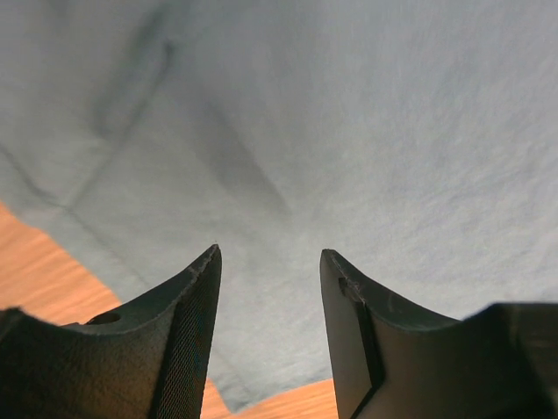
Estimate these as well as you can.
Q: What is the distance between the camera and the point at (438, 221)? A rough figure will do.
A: It's about 185 mm away.
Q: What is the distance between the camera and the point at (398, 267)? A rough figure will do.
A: It's about 204 mm away.
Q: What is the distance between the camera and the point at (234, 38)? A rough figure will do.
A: It's about 133 mm away.
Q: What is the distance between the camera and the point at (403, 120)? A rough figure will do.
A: It's about 152 mm away.
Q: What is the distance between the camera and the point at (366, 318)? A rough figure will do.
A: It's about 78 mm away.
